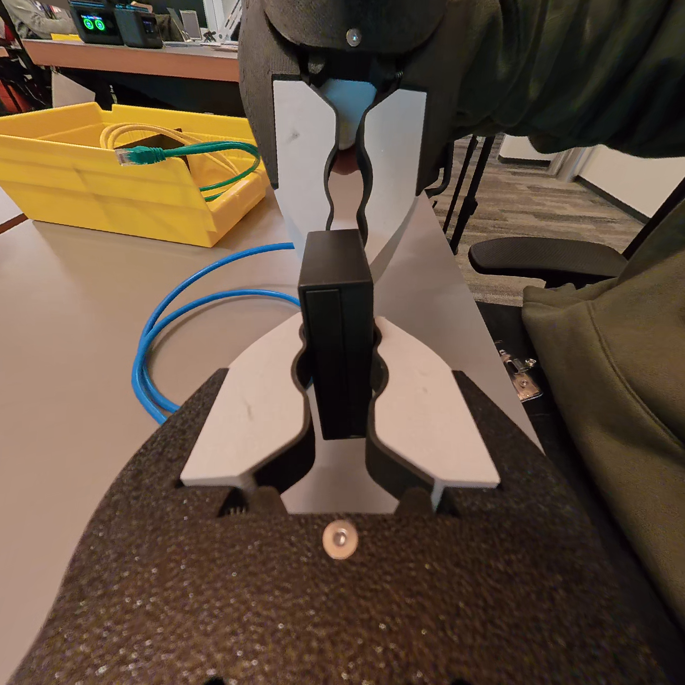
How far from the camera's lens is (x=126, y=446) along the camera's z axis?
18.9 cm

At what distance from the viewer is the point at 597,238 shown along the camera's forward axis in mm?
2138

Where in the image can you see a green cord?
(207,148)

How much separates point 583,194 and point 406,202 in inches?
151.06

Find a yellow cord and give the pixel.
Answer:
[122,129]

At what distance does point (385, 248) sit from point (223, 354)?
0.567 feet

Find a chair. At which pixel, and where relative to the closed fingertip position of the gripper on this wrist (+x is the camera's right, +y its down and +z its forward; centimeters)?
(537, 255), offset (28.5, -11.6, 27.5)

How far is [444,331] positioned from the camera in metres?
0.282

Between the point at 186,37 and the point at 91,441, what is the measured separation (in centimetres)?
540.1

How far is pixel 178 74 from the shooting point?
53.4 cm

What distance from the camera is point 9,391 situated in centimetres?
21.2

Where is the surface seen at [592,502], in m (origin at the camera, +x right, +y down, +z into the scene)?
(0.176, 0.113, 0.203)

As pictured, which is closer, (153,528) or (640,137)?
(153,528)

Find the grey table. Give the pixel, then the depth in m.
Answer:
(73, 352), 0.239 m

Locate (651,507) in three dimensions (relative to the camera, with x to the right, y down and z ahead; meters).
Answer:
(0.188, 0.101, 0.175)

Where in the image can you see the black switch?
[335, 267]

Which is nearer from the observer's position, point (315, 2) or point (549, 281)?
point (315, 2)

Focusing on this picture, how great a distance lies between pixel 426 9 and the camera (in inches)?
4.46

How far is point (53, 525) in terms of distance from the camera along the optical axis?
157 millimetres

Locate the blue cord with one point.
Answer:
(155, 330)

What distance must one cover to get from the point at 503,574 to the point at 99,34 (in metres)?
0.961

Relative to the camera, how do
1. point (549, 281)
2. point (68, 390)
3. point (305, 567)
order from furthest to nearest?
point (549, 281) → point (68, 390) → point (305, 567)

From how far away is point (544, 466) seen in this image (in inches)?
2.55
